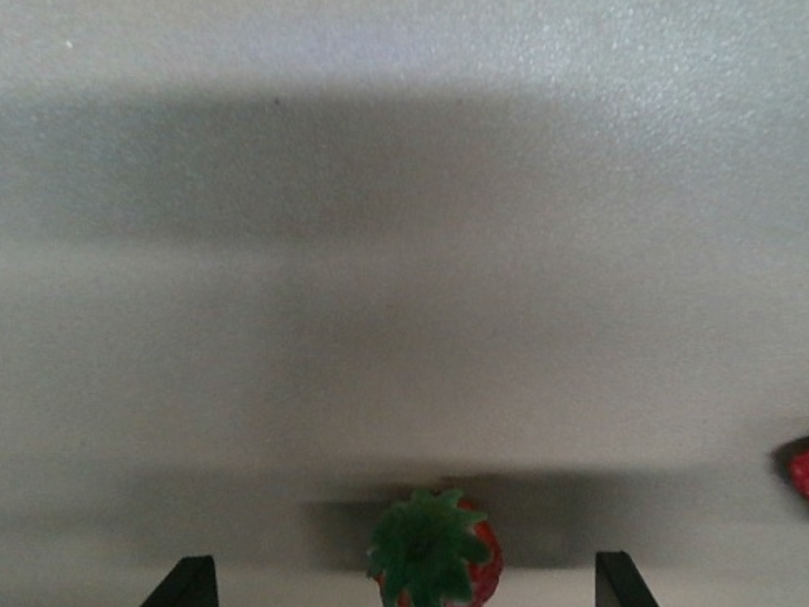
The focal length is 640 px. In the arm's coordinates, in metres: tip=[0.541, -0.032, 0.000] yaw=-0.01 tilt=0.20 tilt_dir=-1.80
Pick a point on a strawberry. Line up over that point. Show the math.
Strawberry: pixel (436, 563)
Where the gripper would land: (407, 566)
Gap right in the picture ≈ 0.009 m
Gap up in the picture ≈ 0.012 m
Picture right, in the arm's axes = (cos(yaw), sin(yaw)) = (cos(-0.01), sin(-0.01)) = (1.000, -0.010)
Picture up, in the arm's axes = (-sin(yaw), cos(yaw)) = (0.010, 1.000)
Move = gap right × picture right + gap up × picture up = 0.009 × (1.000, -0.010) + 0.012 × (0.010, 1.000) = (0.009, 0.012) m
New position = tip + move = (0.541, -0.032) + (0.009, 0.012) = (0.550, -0.020) m
Length of the move = √(0.009² + 0.012²) = 0.015 m
Lined up before moving (within 0.02 m)? 0.015 < 0.02, so yes
